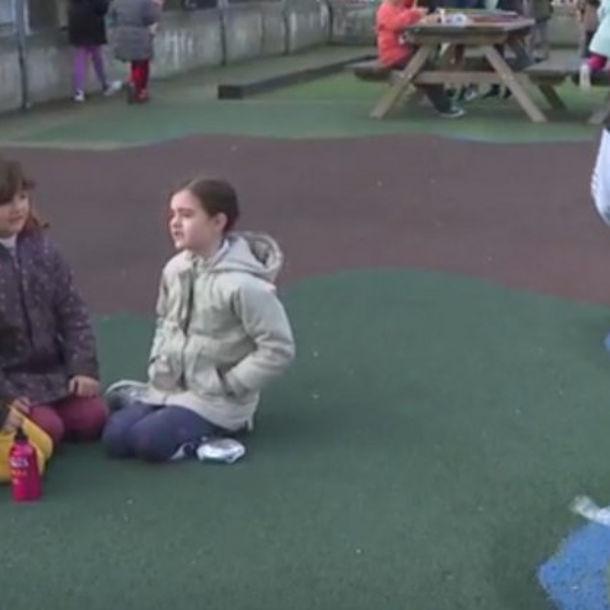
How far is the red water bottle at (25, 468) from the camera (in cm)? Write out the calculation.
Edge pixels: (21, 426), (27, 501)
True span ≈ 22.2 cm
Apparent span = √((27 − 21)² + (501 − 426)²) = 75 px
Focal length ≈ 1460 px
Distance from the camera = focal length × true span ÷ apparent span = 1460 × 22.2 ÷ 75 = 432.2 cm
